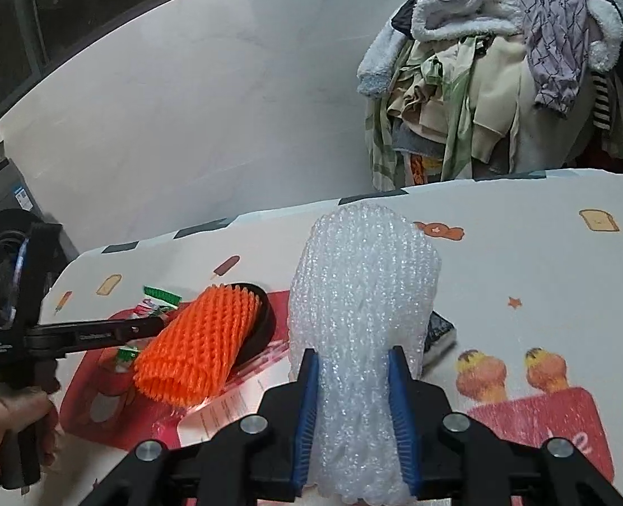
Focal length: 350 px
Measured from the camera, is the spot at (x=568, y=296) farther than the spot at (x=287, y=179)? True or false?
false
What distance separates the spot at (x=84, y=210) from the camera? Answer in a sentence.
Measured from the camera, the spot at (x=84, y=210) is 1087mm away.
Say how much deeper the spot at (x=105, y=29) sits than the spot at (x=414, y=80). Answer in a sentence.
The depth of the spot at (x=105, y=29) exceeds that of the spot at (x=414, y=80) by 142mm.
